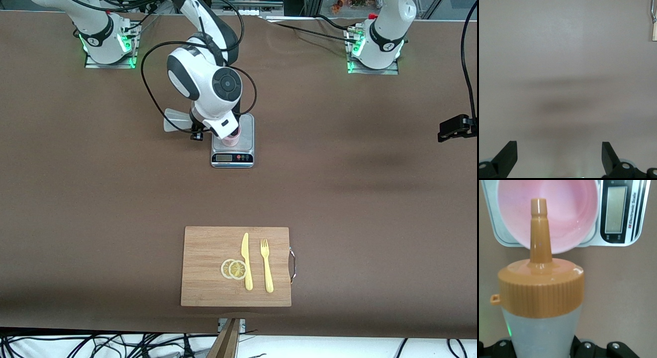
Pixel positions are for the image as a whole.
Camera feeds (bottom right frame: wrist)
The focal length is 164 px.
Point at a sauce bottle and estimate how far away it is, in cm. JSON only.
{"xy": [541, 335], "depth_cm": 9.0}
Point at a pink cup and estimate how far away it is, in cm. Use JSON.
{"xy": [562, 211], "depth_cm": 19.5}
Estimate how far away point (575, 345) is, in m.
0.121
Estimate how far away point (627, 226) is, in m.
0.208
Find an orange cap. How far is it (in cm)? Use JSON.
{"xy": [541, 289], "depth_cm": 7.8}
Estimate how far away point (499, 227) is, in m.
0.227
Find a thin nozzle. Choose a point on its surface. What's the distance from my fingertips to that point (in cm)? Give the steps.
Where the fingertips would meet: pixel (548, 330), depth ≈ 16.4 cm
Thin nozzle: pixel (539, 229), depth ≈ 9.2 cm
Ahead = object depth - fingertip depth = 9.2 - 16.4 = -7.2 cm
Right of the fingertips ≈ 0.0 cm
Down from the fingertips ≈ -8.4 cm
Total distance = √(ahead² + right² + down²) = √((-7.2)² + 0.0² + (-8.4)²) = 11.1 cm
